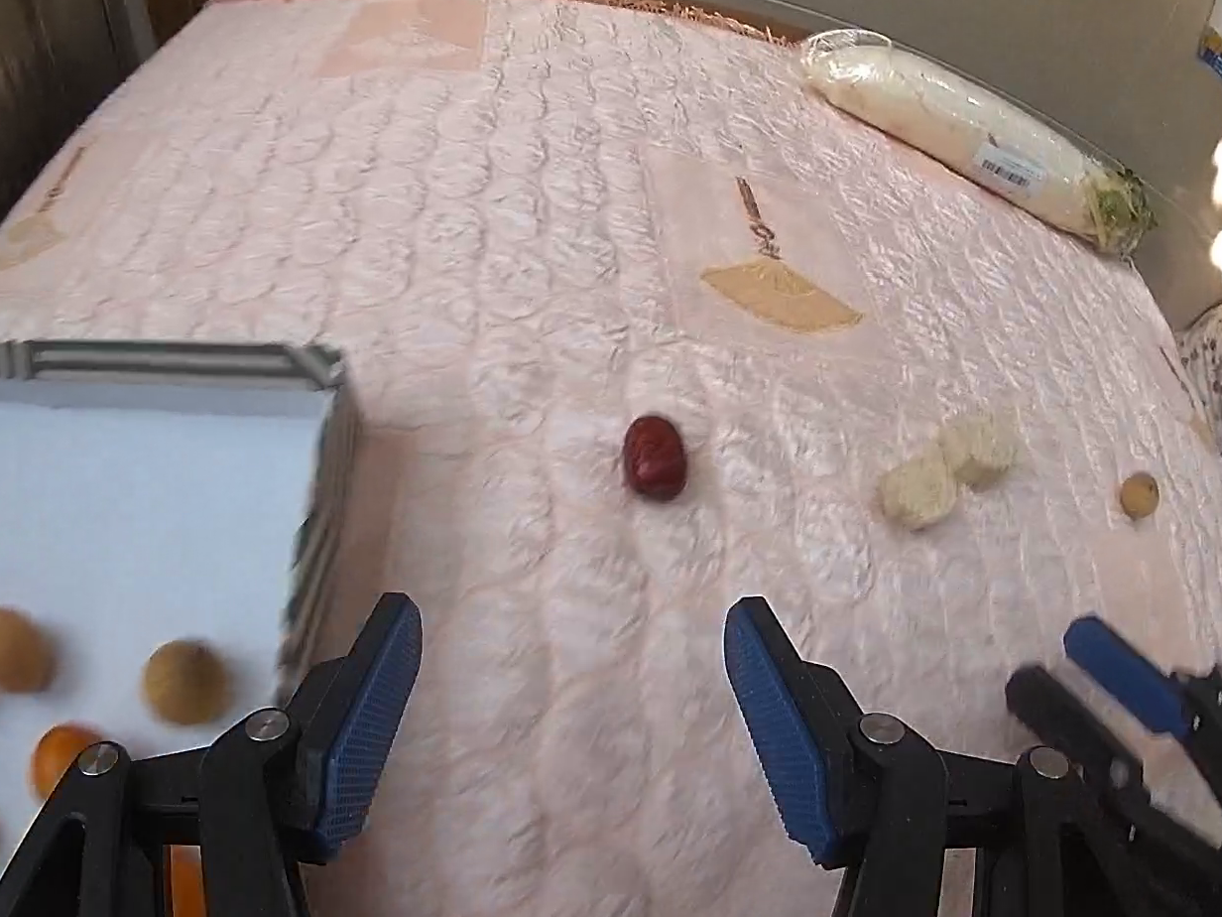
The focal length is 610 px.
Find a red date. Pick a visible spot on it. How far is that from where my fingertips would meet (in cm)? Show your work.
Where the fingertips would meet: at (568, 622), depth ≈ 13.1 cm
Red date: at (653, 448), depth ≈ 18.0 cm
Forward = object depth - fingertip depth = 18.0 - 13.1 = 4.9 cm
Right of the fingertips ≈ 2.5 cm
Down from the fingertips ≈ -3.9 cm
Distance = √(forward² + right² + down²) = √(4.9² + 2.5² + (-3.9)²) = 6.7 cm
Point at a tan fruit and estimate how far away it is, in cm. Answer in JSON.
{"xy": [183, 676], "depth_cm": 12.3}
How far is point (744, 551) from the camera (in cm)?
18.5
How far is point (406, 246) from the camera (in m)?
0.226
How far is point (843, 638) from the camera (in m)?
0.175
